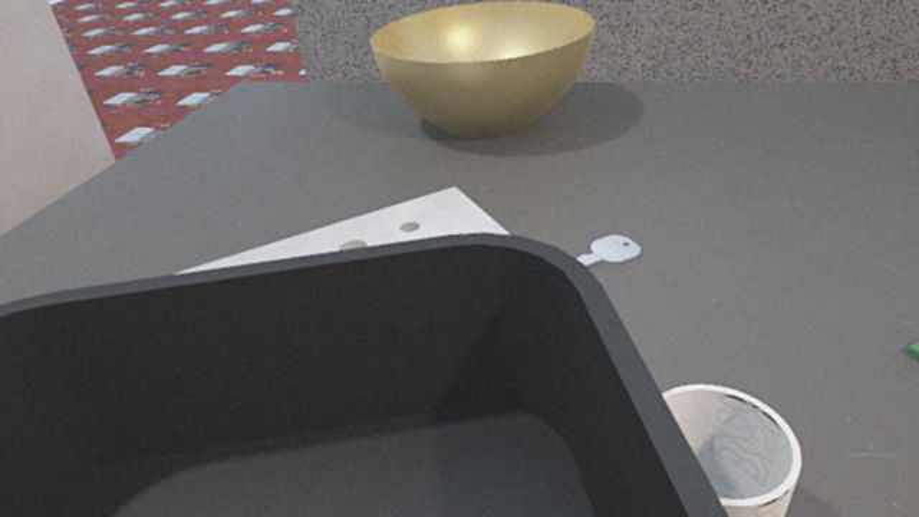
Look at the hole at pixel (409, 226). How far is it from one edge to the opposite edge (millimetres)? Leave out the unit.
12
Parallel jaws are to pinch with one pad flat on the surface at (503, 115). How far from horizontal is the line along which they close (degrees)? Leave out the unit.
39
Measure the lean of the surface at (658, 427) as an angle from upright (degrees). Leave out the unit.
90
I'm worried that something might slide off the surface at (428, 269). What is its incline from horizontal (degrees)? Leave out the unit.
90
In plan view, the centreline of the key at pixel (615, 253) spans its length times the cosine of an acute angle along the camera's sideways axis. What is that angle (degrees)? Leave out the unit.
25
